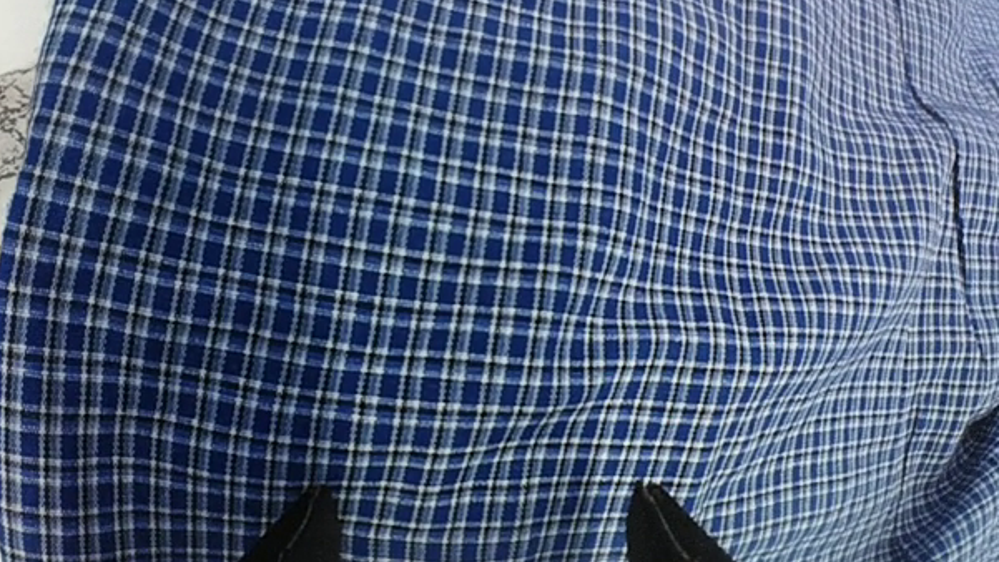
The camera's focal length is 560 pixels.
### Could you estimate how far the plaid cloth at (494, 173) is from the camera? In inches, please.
4.4 inches

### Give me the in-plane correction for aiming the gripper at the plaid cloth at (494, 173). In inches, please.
0.1 inches right, then 2.0 inches up

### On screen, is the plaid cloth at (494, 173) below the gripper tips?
no

